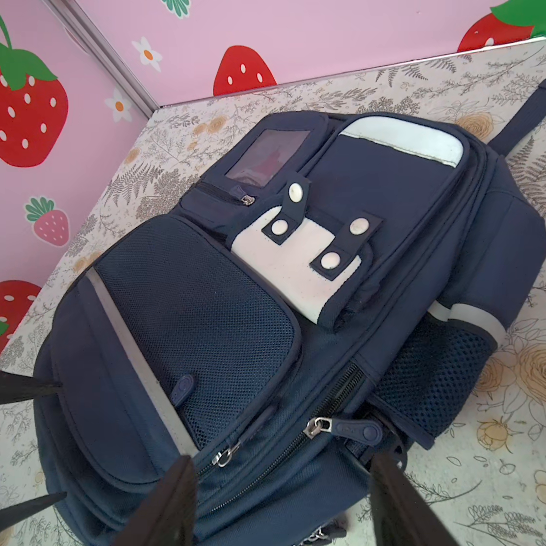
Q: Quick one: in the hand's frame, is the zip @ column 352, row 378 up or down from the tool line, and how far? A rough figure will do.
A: Down 4 cm
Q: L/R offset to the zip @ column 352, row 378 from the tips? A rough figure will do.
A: Right 4 cm
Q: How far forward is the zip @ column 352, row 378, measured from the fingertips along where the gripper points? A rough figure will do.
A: 9 cm
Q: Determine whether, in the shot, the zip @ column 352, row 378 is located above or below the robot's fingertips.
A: Above
